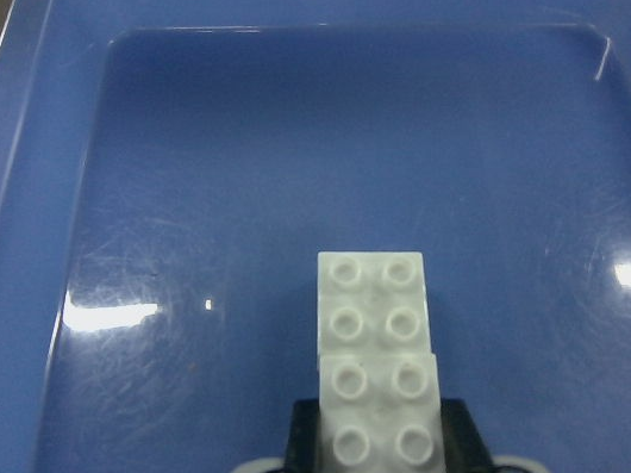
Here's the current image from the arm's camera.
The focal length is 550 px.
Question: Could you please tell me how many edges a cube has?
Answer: A cube has twelve edges.

Question: How far off is the surface at [605, 85] from whoever took this picture? In metres, please. Format: JSON
Answer: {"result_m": 0.226}

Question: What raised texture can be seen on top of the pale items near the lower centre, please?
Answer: Round studs with hollow centres

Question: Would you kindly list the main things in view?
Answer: White toy blocks, blue tray, gripper jaws

Question: From the camera's viewpoint, is the white blocks at [378, 343] closer in than the surface at [68, 337]? Format: JSON
Answer: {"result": true}

Question: How far into the scene is the surface at [358, 92], counting from the camera? In metres, please. Format: JSON
Answer: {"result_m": 0.224}

Question: Tell me the distance from the viewpoint to the surface at [44, 226]. In metres, please. Format: JSON
Answer: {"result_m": 0.187}

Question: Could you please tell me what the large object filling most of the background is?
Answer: A blue tray

